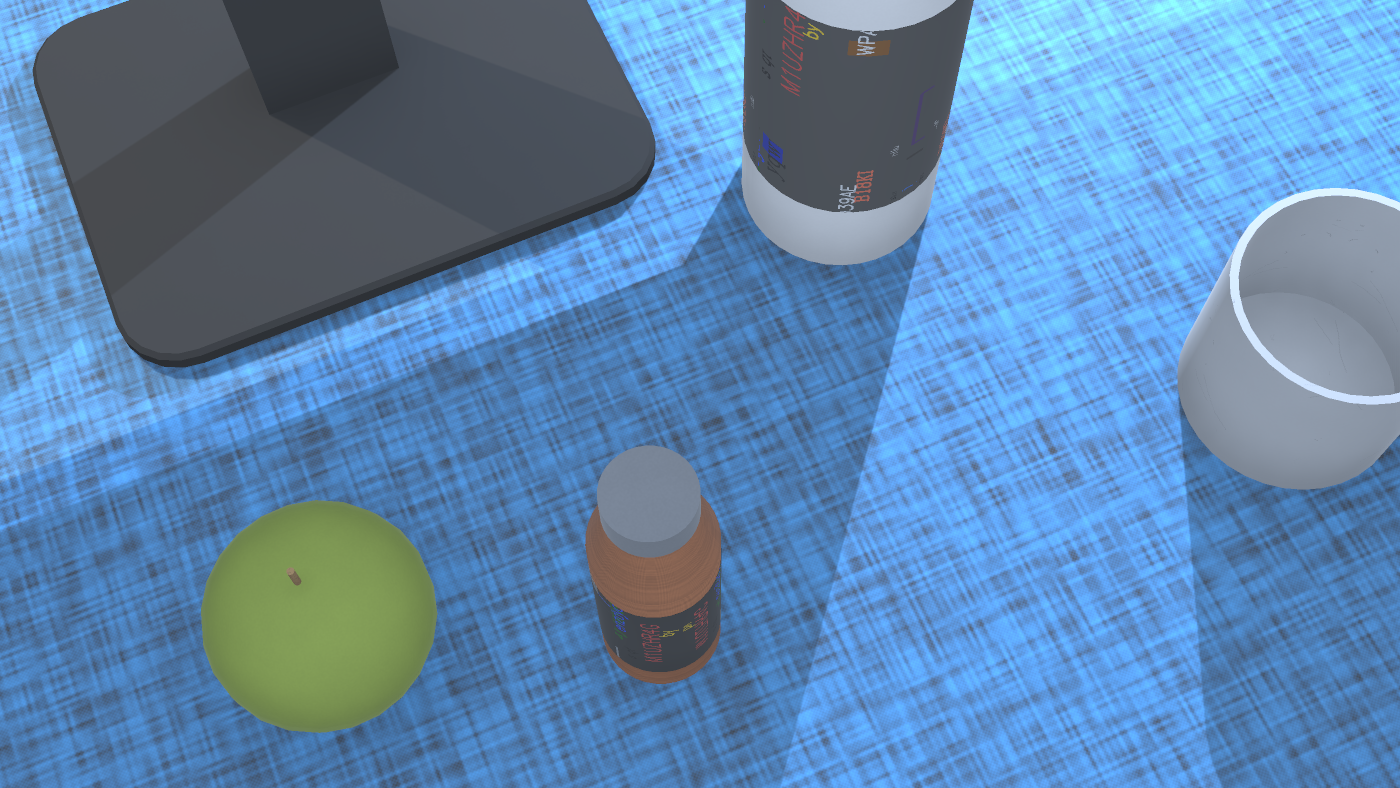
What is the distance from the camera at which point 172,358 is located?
0.662 meters

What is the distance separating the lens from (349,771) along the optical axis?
0.605 meters

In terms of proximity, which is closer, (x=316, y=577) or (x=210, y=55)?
(x=316, y=577)

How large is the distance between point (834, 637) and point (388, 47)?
0.292 metres

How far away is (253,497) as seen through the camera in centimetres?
64.7

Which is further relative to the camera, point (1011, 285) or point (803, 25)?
point (1011, 285)

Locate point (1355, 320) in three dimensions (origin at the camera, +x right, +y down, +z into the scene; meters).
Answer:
(0.248, -0.028, 0.669)

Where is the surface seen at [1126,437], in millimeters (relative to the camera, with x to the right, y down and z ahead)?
(158, 16, 654)

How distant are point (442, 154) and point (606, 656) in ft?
0.699

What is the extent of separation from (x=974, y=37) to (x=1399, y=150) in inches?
6.89

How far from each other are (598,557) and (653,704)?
0.100m

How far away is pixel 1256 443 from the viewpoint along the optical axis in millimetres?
625

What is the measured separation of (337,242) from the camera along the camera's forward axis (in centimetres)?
68.0

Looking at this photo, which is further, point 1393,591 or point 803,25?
point 1393,591

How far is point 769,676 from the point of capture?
2.025 ft

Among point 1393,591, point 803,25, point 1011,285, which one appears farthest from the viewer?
point 1011,285

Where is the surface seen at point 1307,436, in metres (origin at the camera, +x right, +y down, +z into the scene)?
(0.208, 0.015, 0.605)

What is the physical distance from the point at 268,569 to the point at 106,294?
0.561 ft

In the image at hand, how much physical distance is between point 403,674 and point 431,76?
259 millimetres

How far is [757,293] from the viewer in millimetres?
681

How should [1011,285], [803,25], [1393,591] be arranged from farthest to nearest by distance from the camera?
[1011,285] → [1393,591] → [803,25]

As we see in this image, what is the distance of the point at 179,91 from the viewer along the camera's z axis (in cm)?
71.0

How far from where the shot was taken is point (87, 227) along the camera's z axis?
0.684 m
